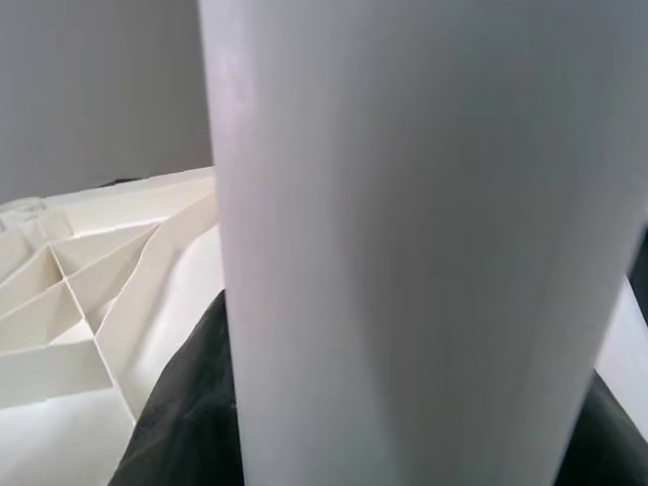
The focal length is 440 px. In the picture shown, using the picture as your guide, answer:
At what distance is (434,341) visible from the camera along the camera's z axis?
0.171ft

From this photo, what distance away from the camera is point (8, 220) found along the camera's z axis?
1.473ft

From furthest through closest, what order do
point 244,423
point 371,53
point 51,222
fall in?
point 51,222, point 244,423, point 371,53

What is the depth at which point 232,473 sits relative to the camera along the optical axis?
61 millimetres

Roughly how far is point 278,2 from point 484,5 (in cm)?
2.0

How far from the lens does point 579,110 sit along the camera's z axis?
45mm

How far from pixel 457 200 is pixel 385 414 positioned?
30 millimetres

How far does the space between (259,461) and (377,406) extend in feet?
0.066

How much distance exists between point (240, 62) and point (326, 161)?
0.043ft

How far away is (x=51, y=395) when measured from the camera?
0.277 meters

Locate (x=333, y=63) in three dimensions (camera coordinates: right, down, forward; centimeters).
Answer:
(0.1, -1.8, 4.3)

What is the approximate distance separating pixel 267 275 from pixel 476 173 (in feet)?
0.089

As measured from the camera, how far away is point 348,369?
5.5 centimetres

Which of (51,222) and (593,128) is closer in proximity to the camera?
(593,128)

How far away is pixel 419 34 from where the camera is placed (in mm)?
41

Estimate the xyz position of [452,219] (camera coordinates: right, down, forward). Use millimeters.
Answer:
(14, -3, 47)

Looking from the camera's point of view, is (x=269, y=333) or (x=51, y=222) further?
(x=51, y=222)

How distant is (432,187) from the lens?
1.80 inches

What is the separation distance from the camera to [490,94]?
4.3 centimetres

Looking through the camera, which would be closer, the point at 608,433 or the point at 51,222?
the point at 608,433

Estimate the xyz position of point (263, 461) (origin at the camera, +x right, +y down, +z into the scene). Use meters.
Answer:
(-0.009, 0.031, 0.062)

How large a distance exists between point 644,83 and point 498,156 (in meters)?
0.018

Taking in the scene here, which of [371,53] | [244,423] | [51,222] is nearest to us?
[371,53]
